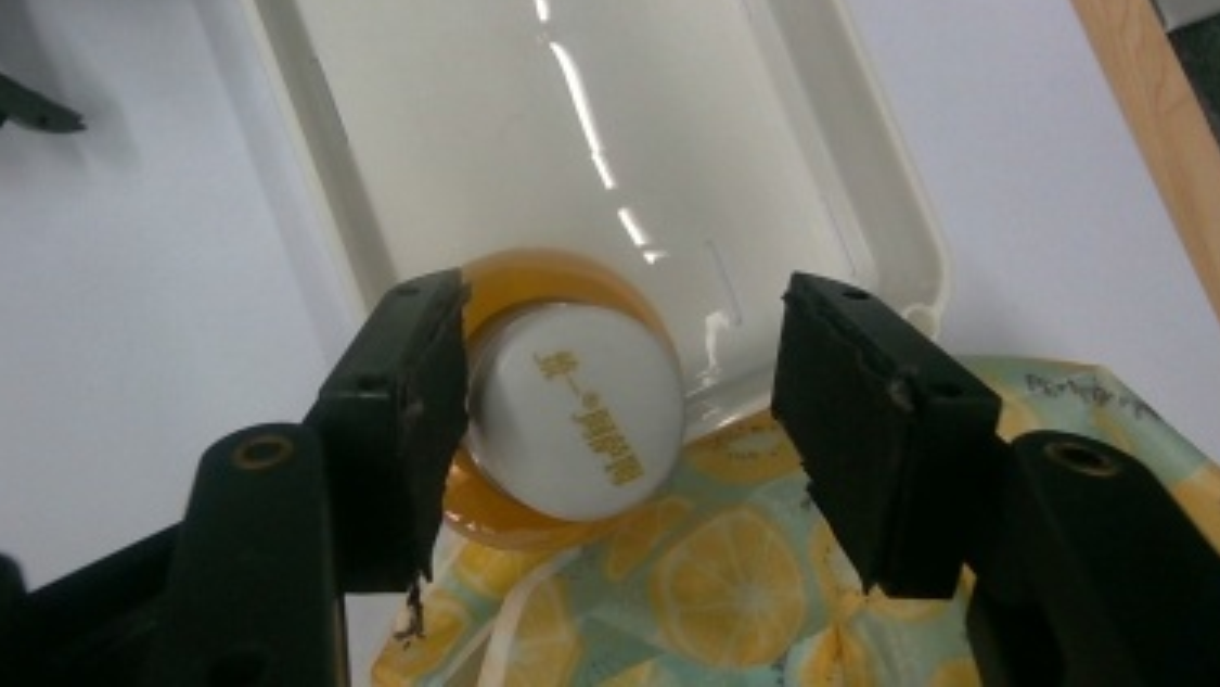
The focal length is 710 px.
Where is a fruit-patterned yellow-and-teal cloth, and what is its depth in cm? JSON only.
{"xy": [707, 597], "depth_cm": 18.9}
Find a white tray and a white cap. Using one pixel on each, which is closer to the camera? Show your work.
White tray: at (574, 79), depth ≈ 27.7 cm
White cap: at (574, 402), depth ≈ 10.3 cm
Comparison: 10.3 < 27.7
Closer to the camera: white cap
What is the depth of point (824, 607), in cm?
20.7
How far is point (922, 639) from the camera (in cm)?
25.8
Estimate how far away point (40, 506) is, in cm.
23.0
